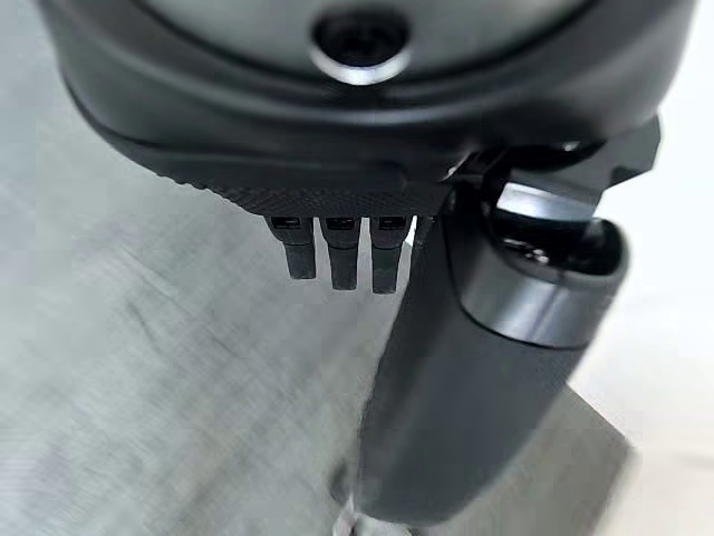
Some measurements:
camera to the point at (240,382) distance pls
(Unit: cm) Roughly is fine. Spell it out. fifty-eight centimetres
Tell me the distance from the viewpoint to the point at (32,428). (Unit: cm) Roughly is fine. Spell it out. fifty-one centimetres
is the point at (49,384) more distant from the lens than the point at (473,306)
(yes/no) yes
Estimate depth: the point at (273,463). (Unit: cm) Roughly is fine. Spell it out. fifty-seven centimetres
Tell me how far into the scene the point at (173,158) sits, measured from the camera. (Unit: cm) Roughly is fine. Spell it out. six centimetres
